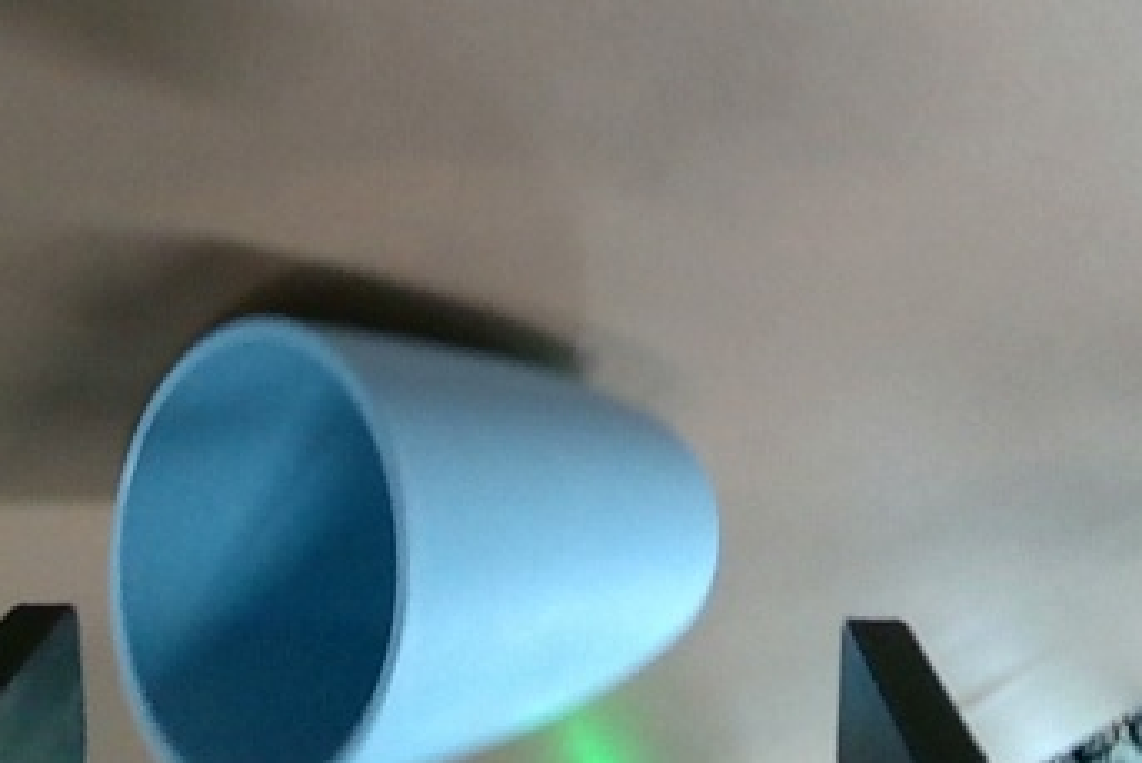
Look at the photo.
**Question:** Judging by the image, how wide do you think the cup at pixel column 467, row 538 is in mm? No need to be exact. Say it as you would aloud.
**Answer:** One hundred ten millimetres

